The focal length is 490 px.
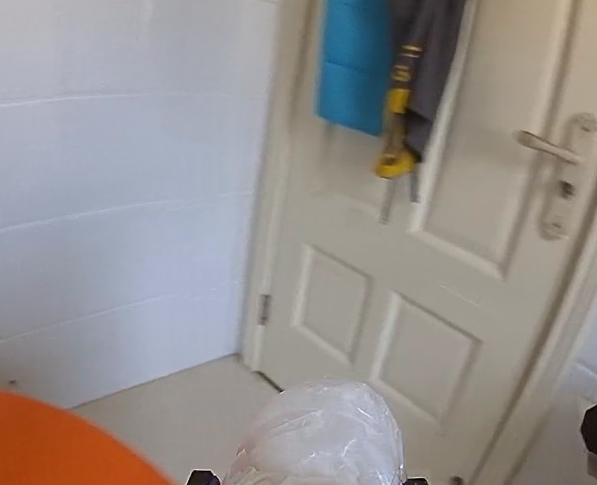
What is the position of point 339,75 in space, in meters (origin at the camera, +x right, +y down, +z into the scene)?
(0.091, -0.390, 1.093)

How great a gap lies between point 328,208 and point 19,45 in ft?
2.813

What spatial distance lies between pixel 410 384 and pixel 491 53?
782 mm

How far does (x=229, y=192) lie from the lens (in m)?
1.422

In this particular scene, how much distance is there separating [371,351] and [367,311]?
0.106 metres

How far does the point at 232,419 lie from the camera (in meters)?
1.364

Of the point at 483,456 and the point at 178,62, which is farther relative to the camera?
the point at 178,62

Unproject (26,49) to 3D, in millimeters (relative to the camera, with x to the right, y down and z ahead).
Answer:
(-582, -454, 909)

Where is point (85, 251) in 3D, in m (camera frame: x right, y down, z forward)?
(-0.539, 0.006, 1.178)

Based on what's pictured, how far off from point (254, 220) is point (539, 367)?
0.927 metres

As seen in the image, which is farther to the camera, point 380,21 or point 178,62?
point 178,62

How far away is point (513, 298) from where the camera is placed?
91.1 cm

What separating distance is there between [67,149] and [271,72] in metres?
0.607

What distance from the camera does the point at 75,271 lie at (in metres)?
1.174

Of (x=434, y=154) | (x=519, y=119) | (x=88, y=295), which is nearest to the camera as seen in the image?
(x=519, y=119)

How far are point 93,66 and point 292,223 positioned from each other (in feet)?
2.247

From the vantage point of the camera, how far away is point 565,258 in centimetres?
81.7

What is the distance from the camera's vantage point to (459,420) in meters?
1.036

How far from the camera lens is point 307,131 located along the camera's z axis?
130.0 centimetres

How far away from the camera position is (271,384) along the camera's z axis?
60.82 inches

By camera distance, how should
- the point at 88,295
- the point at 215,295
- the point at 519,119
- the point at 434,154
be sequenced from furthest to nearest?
the point at 215,295
the point at 88,295
the point at 434,154
the point at 519,119

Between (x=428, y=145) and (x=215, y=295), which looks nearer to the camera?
(x=428, y=145)

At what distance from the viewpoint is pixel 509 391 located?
3.063 feet
